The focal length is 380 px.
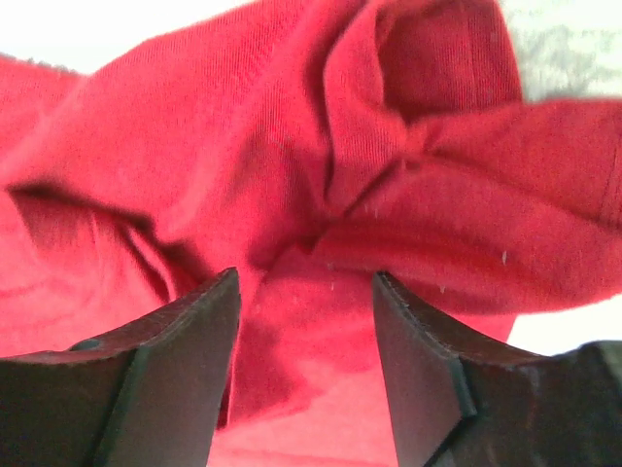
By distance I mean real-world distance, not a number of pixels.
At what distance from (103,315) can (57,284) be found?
2.2cm

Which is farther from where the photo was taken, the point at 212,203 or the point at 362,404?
the point at 362,404

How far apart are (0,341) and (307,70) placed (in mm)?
196

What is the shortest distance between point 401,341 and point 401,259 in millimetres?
44

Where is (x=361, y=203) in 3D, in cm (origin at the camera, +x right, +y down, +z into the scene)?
(1.5, -1.0, 13.4)

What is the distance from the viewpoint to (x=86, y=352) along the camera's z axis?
0.068 m

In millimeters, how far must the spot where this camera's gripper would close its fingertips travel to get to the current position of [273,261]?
14

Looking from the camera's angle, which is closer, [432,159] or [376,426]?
[432,159]

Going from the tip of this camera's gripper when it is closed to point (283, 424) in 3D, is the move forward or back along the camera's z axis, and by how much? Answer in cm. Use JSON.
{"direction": "forward", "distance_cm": 7.2}

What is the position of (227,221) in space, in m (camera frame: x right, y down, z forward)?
(-0.033, -0.004, 0.137)

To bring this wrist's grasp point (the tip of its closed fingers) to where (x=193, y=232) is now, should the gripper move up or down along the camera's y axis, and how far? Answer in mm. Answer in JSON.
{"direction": "up", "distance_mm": 18}

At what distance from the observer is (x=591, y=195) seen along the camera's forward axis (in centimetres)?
13.6

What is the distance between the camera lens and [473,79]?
0.371 feet

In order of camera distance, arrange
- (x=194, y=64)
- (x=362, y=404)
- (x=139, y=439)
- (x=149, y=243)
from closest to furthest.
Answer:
(x=139, y=439) → (x=194, y=64) → (x=149, y=243) → (x=362, y=404)

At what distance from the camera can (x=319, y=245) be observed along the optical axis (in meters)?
0.140

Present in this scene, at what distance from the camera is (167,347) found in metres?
0.080

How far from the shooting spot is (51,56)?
0.122 meters

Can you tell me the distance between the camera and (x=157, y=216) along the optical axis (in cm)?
13.9

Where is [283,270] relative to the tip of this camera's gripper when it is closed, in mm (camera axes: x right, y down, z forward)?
(-9, -3, 0)

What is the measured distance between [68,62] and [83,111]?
0.067ft

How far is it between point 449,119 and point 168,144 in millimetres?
90

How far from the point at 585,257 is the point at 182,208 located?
0.151 metres

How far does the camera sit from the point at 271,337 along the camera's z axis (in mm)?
167

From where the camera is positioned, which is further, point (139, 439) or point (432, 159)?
point (432, 159)

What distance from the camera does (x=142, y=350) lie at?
0.072 m

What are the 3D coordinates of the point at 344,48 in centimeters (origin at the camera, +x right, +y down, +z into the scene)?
(0.7, -5.1, 10.7)

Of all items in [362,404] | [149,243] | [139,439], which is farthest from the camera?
[362,404]
